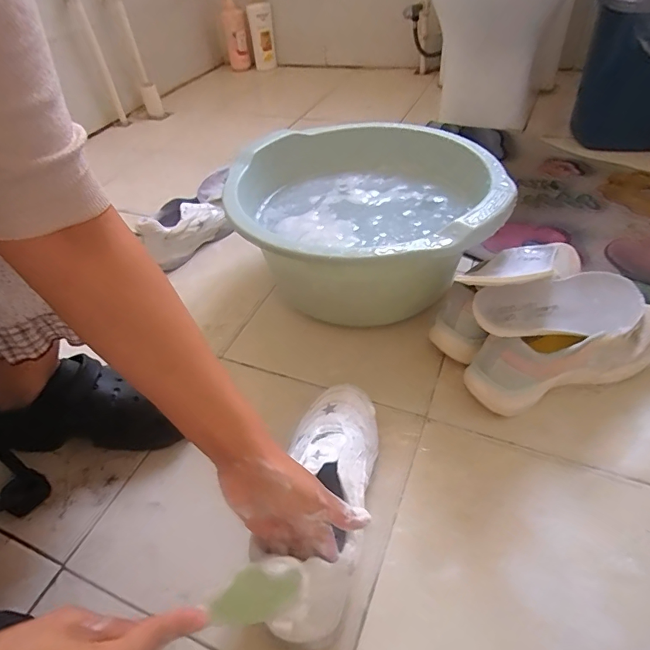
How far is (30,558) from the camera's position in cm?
46.0

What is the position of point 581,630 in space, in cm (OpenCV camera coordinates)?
(22.5, 26.8, 38.7)

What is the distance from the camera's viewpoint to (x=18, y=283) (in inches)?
14.95

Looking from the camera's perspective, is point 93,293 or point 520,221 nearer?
point 93,293

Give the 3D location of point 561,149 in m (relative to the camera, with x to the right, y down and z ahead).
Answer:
(0.543, -0.402, 1.009)

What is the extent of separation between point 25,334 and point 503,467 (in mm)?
517

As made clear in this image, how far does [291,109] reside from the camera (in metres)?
1.752

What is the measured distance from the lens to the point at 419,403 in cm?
55.6

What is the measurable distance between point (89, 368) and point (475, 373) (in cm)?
45.9

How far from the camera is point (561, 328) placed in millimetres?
491

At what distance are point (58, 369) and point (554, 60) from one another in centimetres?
152.7

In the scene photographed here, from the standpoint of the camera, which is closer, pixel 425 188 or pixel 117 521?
pixel 117 521

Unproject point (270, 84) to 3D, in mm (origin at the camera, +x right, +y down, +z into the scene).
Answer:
(-215, -955, 1750)

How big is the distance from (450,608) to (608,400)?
12.53 inches

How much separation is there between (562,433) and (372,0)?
1576 millimetres

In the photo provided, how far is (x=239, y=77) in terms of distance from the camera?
1.766m

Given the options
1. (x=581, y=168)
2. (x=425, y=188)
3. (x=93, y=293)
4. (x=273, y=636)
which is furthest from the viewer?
(x=581, y=168)

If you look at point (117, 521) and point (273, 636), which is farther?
point (117, 521)

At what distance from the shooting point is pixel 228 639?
1.290 ft

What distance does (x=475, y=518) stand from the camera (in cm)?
46.0

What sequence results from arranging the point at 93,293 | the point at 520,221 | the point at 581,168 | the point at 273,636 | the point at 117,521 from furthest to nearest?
1. the point at 581,168
2. the point at 520,221
3. the point at 117,521
4. the point at 273,636
5. the point at 93,293

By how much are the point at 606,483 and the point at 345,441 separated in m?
0.285

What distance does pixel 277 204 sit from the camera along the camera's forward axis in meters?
0.731
